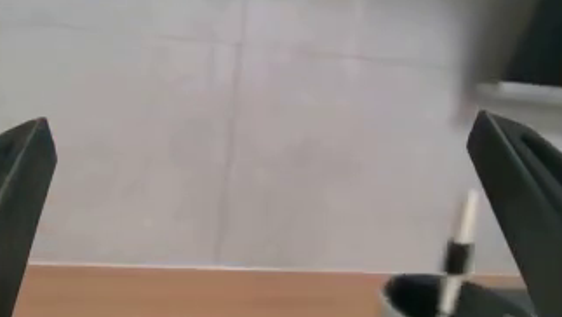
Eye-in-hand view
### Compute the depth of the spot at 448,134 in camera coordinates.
110.8 cm

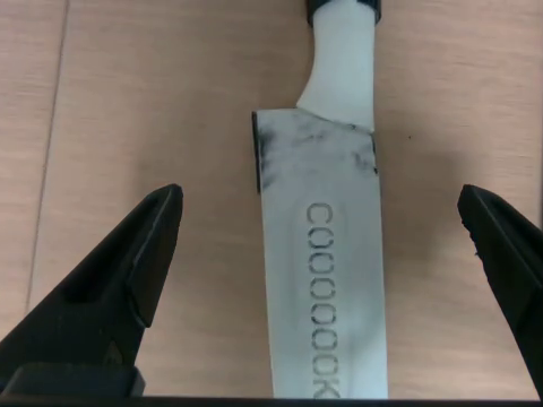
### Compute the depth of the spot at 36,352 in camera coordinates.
6.9 cm

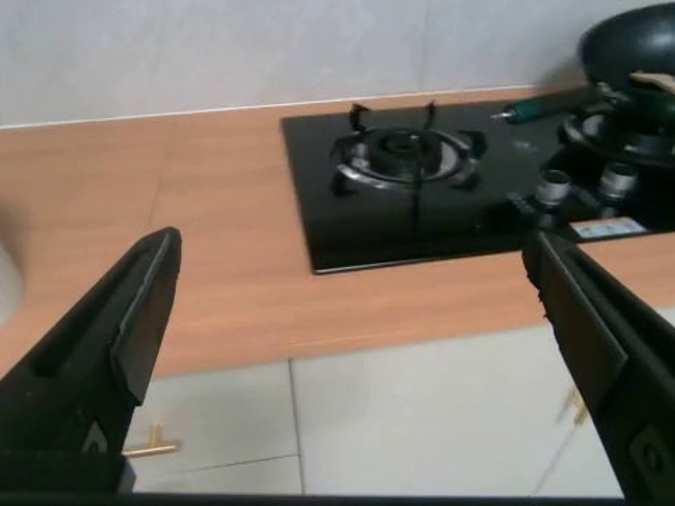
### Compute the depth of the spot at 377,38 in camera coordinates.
82.6 cm

